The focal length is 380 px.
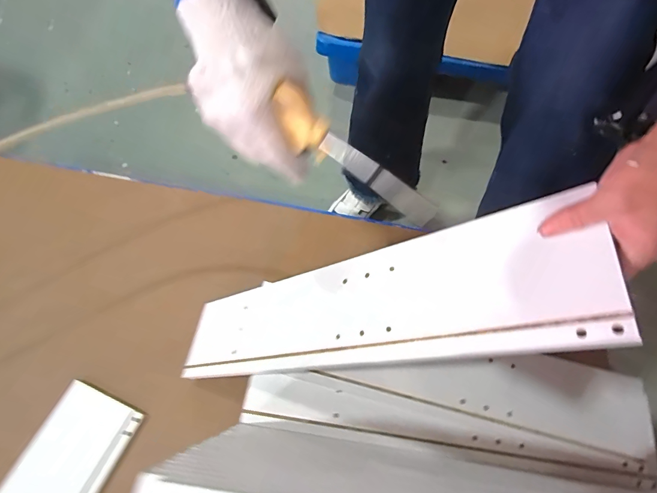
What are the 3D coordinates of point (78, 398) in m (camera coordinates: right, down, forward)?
(-0.377, 0.230, 0.581)

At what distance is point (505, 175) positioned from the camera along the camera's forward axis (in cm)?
39.3

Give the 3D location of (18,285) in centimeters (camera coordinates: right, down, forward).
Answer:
(-53.5, 6.7, 66.8)

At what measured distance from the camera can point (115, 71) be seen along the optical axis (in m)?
1.019

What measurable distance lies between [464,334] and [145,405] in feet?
1.699

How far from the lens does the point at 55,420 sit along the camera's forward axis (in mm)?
572

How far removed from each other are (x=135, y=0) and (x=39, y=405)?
105.5 centimetres

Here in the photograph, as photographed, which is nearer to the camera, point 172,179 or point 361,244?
point 361,244

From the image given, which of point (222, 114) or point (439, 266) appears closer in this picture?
point (222, 114)

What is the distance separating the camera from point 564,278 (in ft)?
0.881

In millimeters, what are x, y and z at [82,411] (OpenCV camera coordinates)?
(-368, 247, 576)

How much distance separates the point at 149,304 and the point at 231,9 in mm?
529

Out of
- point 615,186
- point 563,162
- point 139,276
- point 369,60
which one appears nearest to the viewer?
point 615,186

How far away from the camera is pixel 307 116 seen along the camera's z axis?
27.3 centimetres

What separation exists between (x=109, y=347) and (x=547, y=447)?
0.666 metres

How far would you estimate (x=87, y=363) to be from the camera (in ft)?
1.990

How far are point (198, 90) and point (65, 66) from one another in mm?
1024

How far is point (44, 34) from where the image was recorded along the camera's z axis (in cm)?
106.5

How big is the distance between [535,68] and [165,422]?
671 mm

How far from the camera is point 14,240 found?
0.675m

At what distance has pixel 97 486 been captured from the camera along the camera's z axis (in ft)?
1.751

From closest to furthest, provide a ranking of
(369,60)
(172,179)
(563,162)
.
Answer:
(563,162), (369,60), (172,179)
